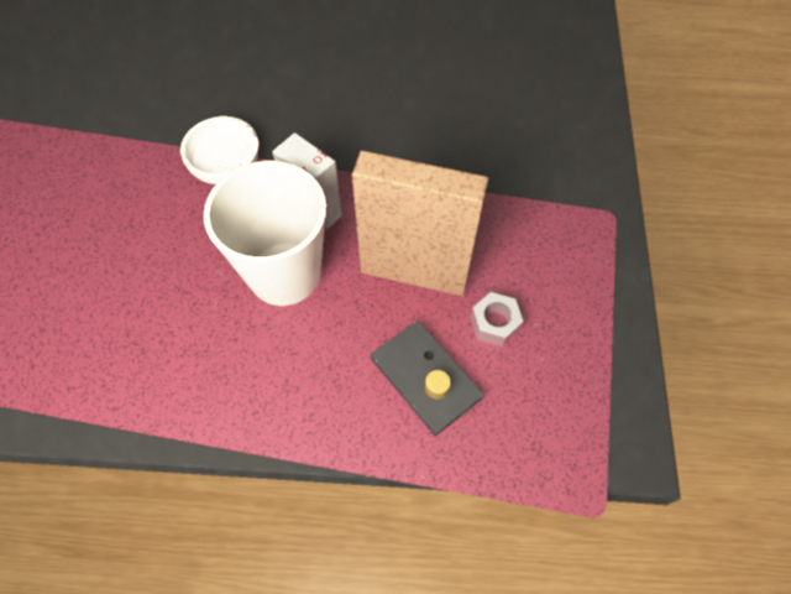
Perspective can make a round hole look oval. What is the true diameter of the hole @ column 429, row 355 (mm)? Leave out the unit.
7
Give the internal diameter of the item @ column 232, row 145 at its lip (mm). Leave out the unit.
57
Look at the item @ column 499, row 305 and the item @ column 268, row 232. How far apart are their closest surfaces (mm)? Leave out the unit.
116
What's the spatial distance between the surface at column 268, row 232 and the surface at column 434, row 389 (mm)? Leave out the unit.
176
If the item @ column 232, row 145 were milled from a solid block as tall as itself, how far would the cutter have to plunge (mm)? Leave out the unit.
14
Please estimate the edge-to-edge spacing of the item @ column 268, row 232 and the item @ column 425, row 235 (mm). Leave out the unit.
20
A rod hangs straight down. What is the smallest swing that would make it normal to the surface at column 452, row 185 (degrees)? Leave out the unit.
0
